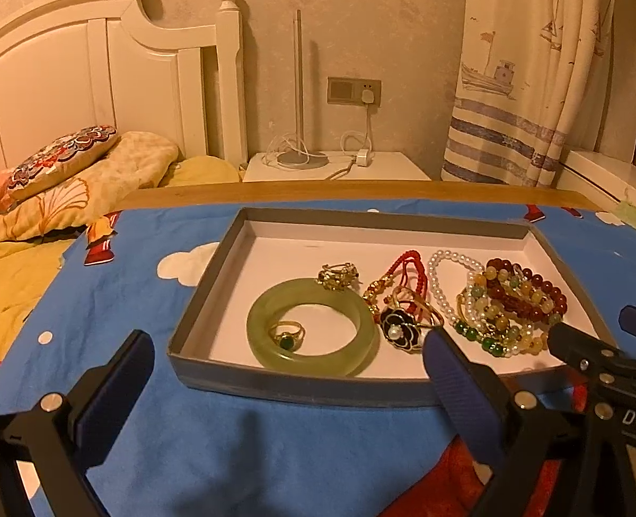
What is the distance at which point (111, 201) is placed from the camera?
61.3cm

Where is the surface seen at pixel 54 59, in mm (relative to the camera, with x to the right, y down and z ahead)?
(-888, -677, 682)

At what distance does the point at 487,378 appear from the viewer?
0.078m

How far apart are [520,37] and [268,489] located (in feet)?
3.133

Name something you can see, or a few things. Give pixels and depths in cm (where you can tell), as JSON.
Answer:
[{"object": "red cord bracelet", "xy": [408, 274]}, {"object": "white nightstand", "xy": [337, 165], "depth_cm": 90.8}, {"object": "cloth", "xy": [205, 448], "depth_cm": 13.9}, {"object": "small gold ring", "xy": [286, 335]}, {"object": "curtain", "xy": [528, 51], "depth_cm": 57.0}, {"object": "black flower brooch", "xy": [398, 332], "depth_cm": 18.9}]

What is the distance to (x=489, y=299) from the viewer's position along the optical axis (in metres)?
0.220

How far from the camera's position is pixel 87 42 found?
683 millimetres

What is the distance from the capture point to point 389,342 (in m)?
0.200

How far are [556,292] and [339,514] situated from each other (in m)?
0.232

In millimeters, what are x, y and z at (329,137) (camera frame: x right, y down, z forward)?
(44, -397, 1025)

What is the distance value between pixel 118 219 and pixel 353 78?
2.862 feet

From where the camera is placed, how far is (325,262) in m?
0.273

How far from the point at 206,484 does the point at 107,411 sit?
0.286 ft

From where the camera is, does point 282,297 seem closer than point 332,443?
No

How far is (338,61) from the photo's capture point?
2.911ft

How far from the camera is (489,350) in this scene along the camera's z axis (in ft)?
0.630

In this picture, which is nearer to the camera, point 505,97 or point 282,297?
point 282,297

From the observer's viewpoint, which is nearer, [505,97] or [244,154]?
[505,97]
